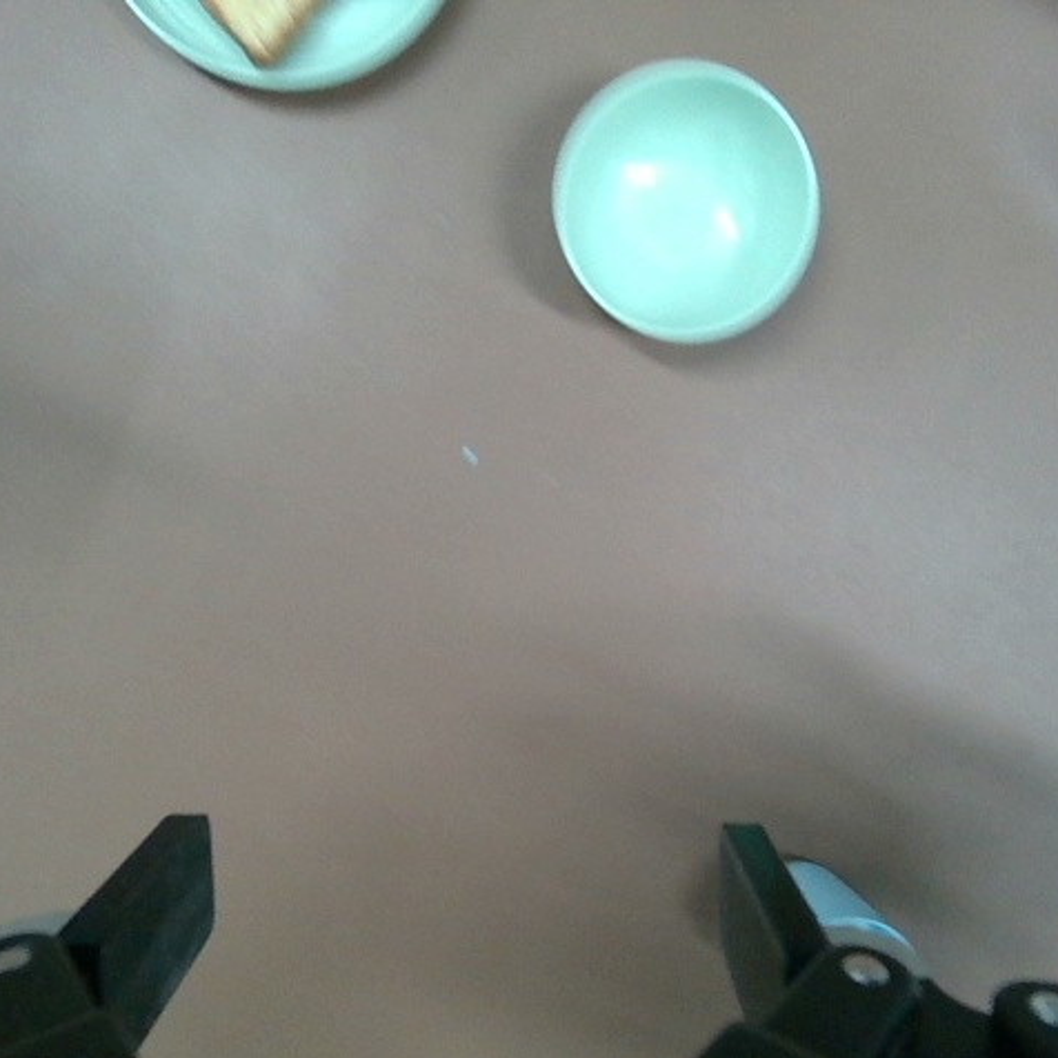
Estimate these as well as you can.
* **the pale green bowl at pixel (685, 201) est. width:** 14 cm
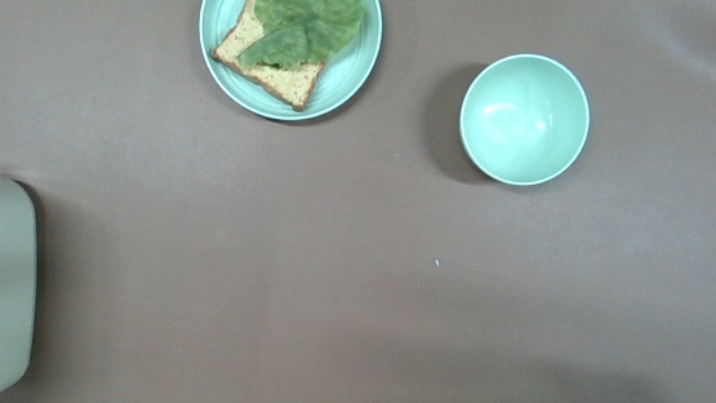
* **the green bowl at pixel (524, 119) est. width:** 13 cm
